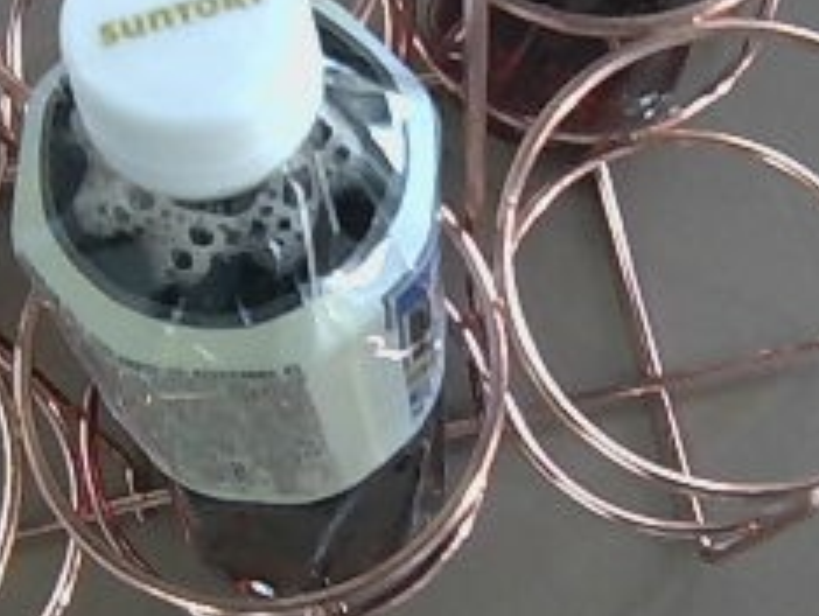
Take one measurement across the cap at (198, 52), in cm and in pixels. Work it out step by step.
Actual size ≈ 3.0 cm
Opposite edges: (73, 84), (314, 24)
Size in pixels = √((314 - 73)² + (84 - 24)²) = 248 px
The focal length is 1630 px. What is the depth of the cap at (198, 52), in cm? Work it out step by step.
Distance = focal length · actual size / size in pixels = 1630 · 3.0 / 248 = 19.7 cm
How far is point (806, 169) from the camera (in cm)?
41.3
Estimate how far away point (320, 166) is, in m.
0.22
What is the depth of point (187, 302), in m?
0.22
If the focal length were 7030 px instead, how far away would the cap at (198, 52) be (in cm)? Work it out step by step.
Distance = focal length · actual size / size in pixels = 7030 · 3.0 / 248 = 85.0 cm
